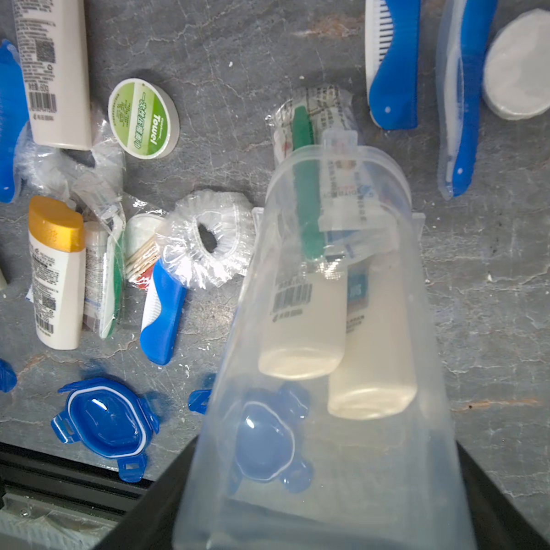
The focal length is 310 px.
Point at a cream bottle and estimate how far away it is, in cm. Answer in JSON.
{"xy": [56, 230], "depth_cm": 20.2}
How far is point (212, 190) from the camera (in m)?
0.222
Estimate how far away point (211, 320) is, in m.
0.253
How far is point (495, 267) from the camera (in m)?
0.205
